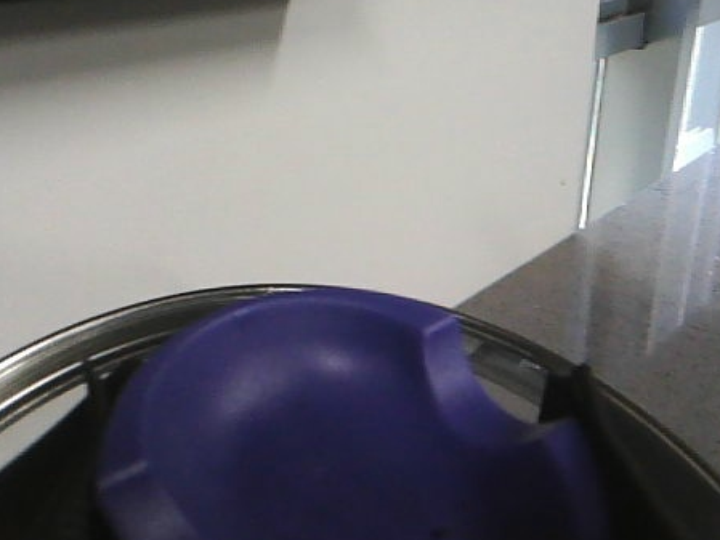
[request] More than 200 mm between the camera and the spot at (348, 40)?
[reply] Yes
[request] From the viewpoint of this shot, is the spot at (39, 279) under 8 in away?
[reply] No
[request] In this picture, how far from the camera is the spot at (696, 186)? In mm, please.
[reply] 931 mm
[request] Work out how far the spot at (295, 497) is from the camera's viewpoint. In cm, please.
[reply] 9.7 cm
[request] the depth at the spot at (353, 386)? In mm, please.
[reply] 108 mm
